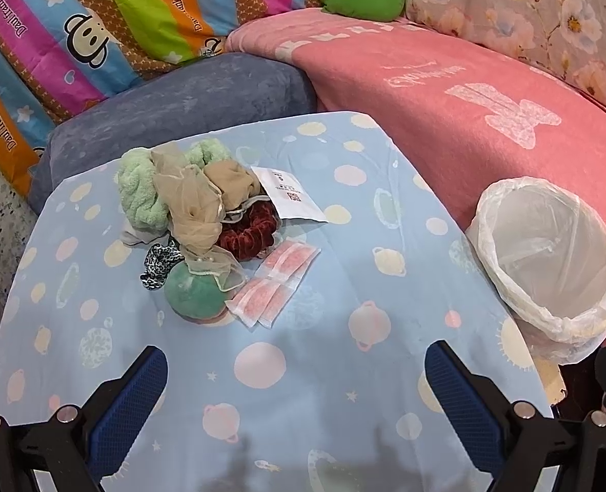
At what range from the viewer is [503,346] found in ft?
0.868

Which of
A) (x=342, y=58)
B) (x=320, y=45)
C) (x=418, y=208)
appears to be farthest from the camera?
(x=320, y=45)

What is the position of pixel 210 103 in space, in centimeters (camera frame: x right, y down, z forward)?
(-22.4, -35.1, 69.4)

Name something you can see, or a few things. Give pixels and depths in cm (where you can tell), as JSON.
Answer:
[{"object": "white bag", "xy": [549, 269], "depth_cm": 42.6}, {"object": "striped cartoon quilt", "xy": [77, 7]}, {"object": "blue-grey cushion", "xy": [180, 110], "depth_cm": 66.6}, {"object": "blue planet-print table", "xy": [303, 279], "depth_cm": 33.2}, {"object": "white paper packet", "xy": [290, 192], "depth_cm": 38.5}]

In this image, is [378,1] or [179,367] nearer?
[179,367]

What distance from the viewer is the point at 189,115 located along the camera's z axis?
2.182 ft

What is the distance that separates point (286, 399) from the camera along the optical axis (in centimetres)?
25.3

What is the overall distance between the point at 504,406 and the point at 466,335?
241 mm

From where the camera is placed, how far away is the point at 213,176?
0.319 m

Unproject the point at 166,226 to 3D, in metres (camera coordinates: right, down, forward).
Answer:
(-0.160, -0.023, 0.348)

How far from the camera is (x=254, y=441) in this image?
0.229 metres

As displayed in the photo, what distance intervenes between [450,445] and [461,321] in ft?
0.415

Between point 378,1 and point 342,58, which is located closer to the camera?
point 342,58

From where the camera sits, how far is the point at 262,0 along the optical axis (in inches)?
35.04

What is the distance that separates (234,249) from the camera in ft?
1.063

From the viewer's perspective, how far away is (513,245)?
46.2 cm

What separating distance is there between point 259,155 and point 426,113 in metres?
0.318

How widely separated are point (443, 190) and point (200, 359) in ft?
1.709
